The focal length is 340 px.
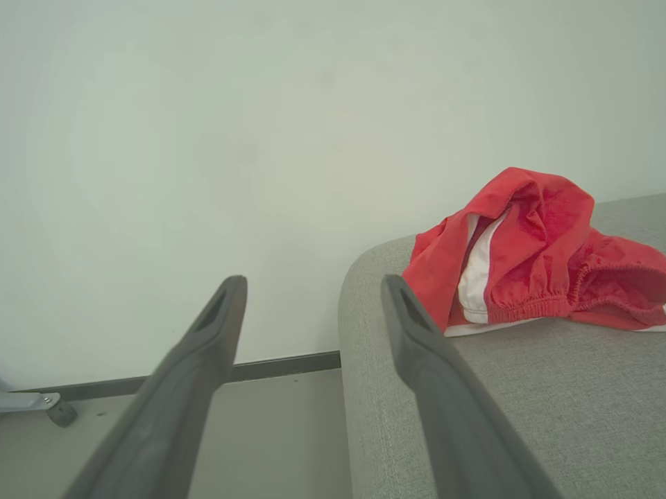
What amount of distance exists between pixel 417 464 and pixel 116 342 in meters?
0.704

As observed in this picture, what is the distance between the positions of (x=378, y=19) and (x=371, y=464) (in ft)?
1.661

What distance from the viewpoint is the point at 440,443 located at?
0.067 m

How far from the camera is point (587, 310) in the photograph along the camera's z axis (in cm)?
28.7

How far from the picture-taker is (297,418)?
654 mm

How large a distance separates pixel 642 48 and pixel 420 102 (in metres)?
0.305

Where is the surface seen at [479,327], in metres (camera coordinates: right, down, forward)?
(0.134, 0.071, 0.306)

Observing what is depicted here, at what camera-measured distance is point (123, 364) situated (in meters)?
0.732

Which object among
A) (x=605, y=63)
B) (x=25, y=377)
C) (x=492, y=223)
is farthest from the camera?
(x=25, y=377)

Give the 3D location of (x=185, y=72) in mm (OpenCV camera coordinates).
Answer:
(-202, -243, 476)

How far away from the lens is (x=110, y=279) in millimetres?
630

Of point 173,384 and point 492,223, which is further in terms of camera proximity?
point 492,223

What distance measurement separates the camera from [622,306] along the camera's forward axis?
263 millimetres

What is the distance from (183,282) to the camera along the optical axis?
24.93 inches

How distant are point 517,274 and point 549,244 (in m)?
0.036

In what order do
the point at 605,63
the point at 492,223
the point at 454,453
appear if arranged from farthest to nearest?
1. the point at 605,63
2. the point at 492,223
3. the point at 454,453

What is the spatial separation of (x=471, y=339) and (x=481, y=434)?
0.881 feet

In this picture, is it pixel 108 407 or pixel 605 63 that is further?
pixel 108 407

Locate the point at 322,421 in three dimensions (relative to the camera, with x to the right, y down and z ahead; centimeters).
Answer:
(-1.9, 33.8, 64.0)

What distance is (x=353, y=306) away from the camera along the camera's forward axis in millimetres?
444

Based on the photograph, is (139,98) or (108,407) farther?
(108,407)

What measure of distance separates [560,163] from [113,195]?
715 millimetres

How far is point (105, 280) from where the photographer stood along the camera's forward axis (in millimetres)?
629
